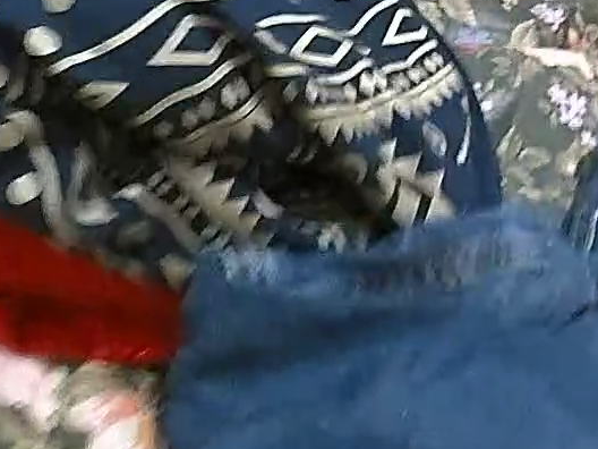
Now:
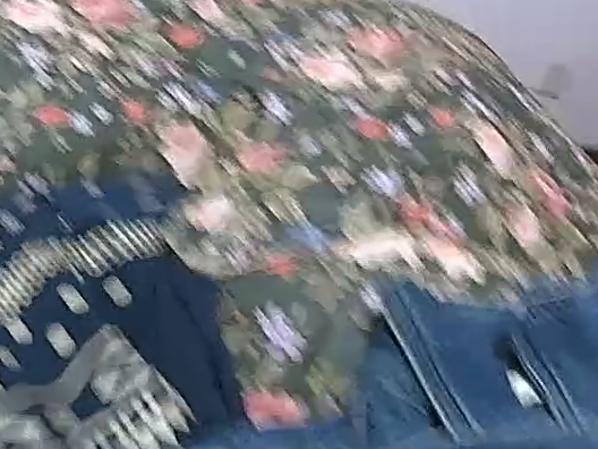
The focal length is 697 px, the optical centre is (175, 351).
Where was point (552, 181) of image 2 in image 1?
out of view
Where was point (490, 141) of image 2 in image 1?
out of view
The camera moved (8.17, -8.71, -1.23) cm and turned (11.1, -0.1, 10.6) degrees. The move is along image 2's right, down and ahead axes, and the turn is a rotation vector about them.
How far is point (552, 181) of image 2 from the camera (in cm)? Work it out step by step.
Match in image 1: out of view, so can't triangulate
Depth by eye: about 51.9 cm
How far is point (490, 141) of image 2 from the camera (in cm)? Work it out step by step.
Match in image 1: out of view, so can't triangulate
Depth by eye: about 48.9 cm
